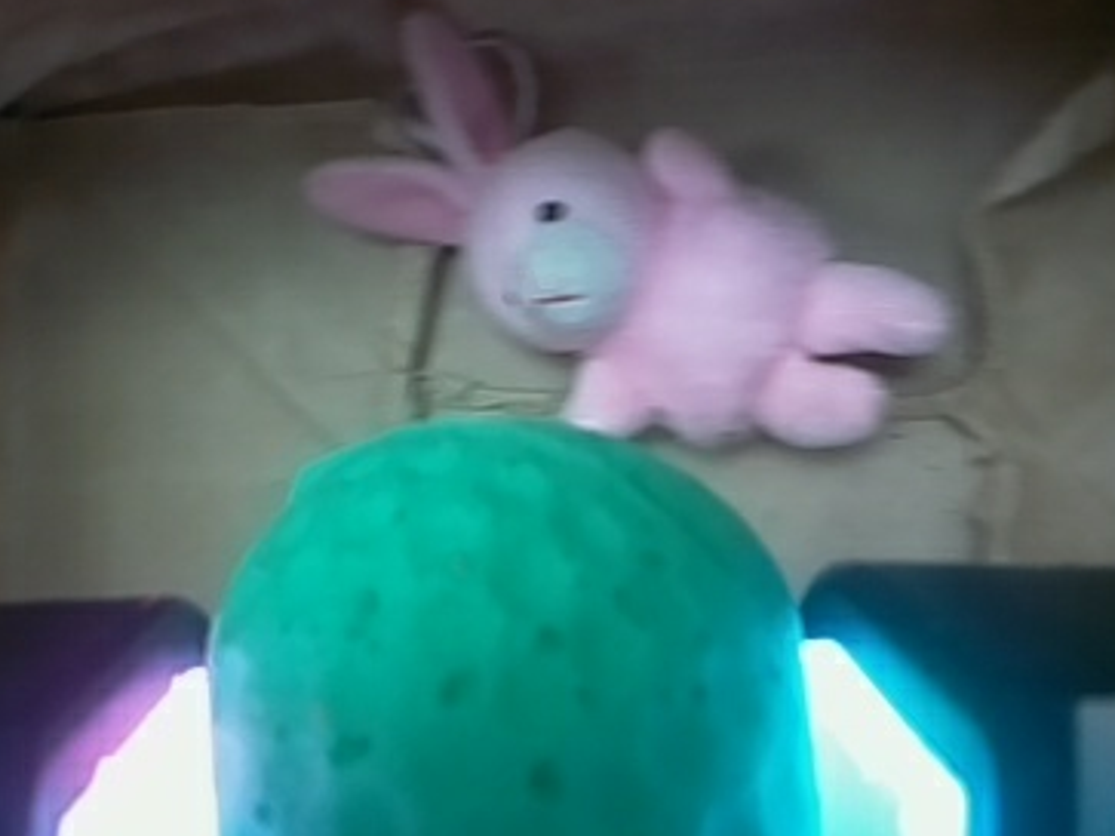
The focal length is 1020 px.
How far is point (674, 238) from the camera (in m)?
0.166
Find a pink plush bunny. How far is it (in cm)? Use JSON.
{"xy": [695, 287], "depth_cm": 16.4}
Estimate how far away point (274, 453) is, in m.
0.203
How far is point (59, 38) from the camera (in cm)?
19.2
